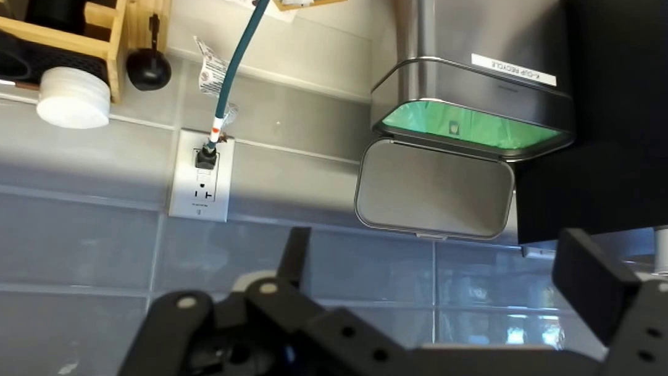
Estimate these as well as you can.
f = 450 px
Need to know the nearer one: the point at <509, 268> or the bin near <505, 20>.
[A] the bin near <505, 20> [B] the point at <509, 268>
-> [A] the bin near <505, 20>
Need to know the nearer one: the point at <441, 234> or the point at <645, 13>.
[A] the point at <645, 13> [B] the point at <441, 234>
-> [A] the point at <645, 13>
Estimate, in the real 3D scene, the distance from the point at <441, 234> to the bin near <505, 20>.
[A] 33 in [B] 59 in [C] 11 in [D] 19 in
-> [C] 11 in
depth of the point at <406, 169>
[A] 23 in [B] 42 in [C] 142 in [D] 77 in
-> [A] 23 in
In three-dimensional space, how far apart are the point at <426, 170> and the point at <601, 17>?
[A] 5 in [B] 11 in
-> [B] 11 in
